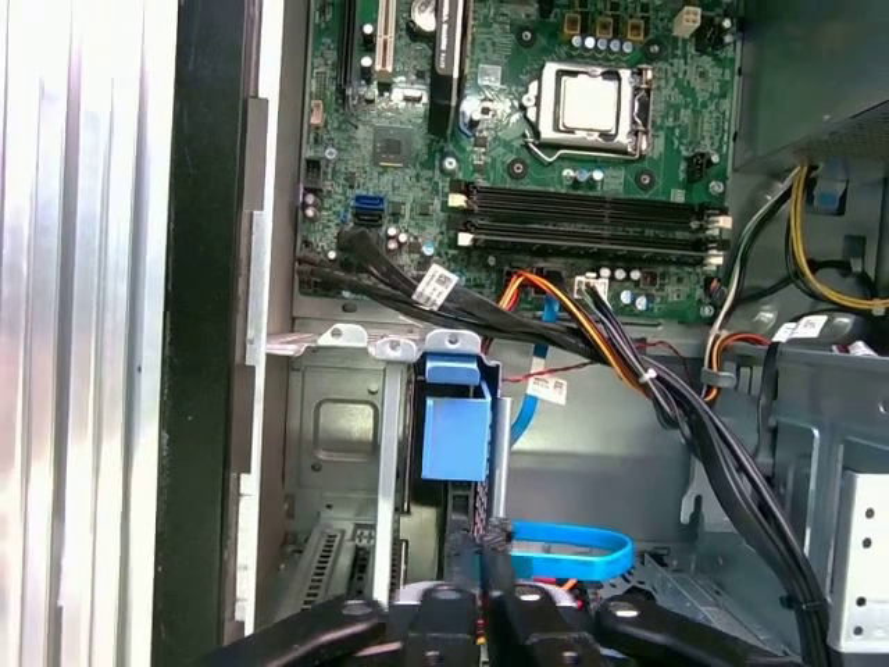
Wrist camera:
The motherboard appears at a camera distance of 12 in.
